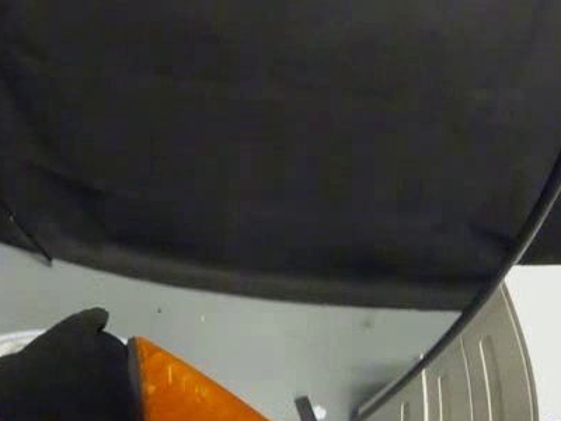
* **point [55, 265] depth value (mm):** 940
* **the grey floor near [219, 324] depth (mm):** 999
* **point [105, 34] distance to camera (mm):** 710
